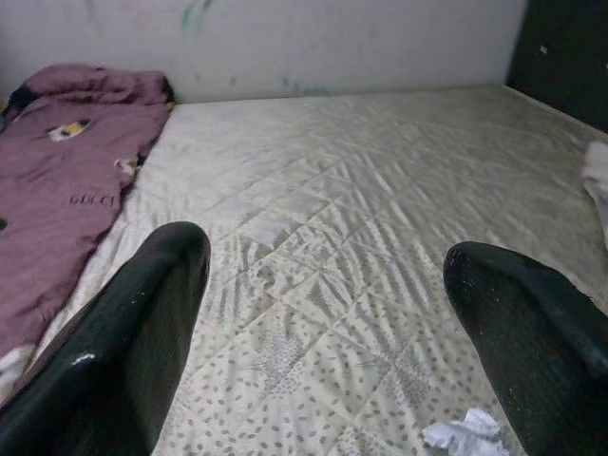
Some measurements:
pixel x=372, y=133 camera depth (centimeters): 108
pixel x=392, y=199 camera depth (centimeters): 79
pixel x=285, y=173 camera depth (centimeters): 89
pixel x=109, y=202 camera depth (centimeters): 77
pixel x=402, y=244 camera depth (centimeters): 67
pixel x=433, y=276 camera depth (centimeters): 61
